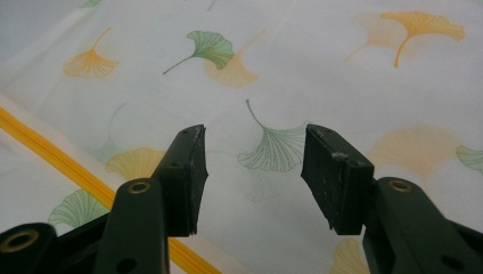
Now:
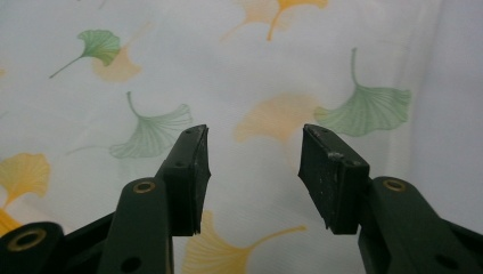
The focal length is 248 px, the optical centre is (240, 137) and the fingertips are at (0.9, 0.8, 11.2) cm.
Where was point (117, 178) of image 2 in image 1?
[250, 188]
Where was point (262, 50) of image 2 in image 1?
[389, 76]
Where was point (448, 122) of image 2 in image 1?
out of view
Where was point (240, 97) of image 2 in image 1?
[370, 122]
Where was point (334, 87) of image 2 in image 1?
[478, 126]
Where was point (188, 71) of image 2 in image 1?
[310, 87]
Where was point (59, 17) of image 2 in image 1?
[167, 15]
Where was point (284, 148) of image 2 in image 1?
[424, 182]
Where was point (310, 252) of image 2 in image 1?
out of view
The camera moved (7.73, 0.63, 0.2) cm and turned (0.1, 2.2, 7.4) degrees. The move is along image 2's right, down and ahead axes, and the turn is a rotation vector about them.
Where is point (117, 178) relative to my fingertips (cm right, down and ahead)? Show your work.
Match in image 1: (250, 188)
Lens distortion: small
With the camera's turn undone = (250, 188) rotated by (-0.1, -2.2, -7.4) degrees = (247, 187)
Shift in x = 247 - 117 = 130 px
Pixels from centre = 247 - 240 = 7 px
Depth = (focal length · move right - pixels from centre · move ahead) / shift = (248 · 7.73 - 7 · 0.2) / 130 = (1917.04 - 1.4) / 130 = 1915.64 / 130 = 14.7 cm
Right of the camera = (x - centre x) · depth / focal length = (117 - 240) · 14.7 / 248 = -7.3 cm
Down from the camera = (y - centre y) · depth / focal length = (178 - 137) · 14.7 / 248 = 2.4 cm
From the fingertips = (right, down, depth) - fingertips = (-7.3, 2.4, 14.7) - (0.9, 0.8, 11.2) = (-8.2, 1.6, 3.5) cm
Between the fingers? no
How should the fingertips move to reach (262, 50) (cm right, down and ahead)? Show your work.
Match in image 1: (389, 76)
Lens distortion: small
With the camera's turn undone = (389, 76) rotated by (-0.1, -2.2, -7.4) degrees = (368, 60)
Shift in x = 368 - 262 = 106 px
Pixels from centre = 368 - 240 = 128 px
Depth = (focal length · move right - pixels from centre · move ahead) / shift = (248 · 7.73 - 128 · 0.2) / 106 = (1917.04 - 25.6) / 106 = 1891.44 / 106 = 17.8 cm
Right of the camera = (x - centre x) · depth / focal length = (262 - 240) · 17.8 / 248 = 1.6 cm
Down from the camera = (y - centre y) · depth / focal length = (50 - 137) · 17.8 / 248 = -6.2 cm
From the fingertips = (right, down, depth) - fingertips = (1.6, -6.2, 17.8) - (0.9, 0.8, 11.2) = (0.7, -7.0, 6.6) cm
Between the fingers? no
